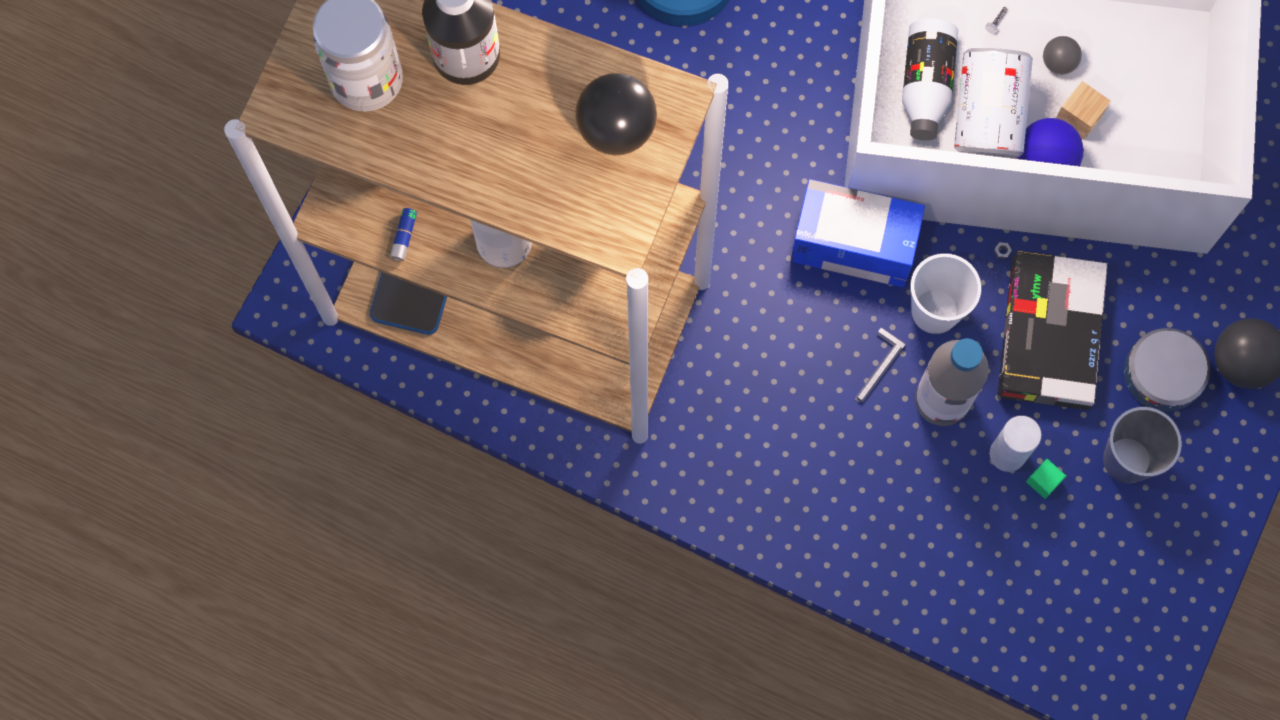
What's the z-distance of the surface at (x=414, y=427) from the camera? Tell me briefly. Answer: That's 3.02 m.
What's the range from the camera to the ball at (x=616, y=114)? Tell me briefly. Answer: 1.62 m.
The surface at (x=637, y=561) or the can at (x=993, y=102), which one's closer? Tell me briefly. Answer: The can at (x=993, y=102), by the look of it.
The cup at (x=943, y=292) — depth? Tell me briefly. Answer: The camera is 2.19 m from the cup at (x=943, y=292).
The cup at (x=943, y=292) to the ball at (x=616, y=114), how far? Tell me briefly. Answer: About 0.68 m, straight-line.
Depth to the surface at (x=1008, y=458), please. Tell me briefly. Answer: Close to 2.09 m.
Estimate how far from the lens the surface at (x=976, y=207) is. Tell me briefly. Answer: Approximately 2.17 m.
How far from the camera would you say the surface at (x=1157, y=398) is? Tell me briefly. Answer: 2.13 m, roughly.
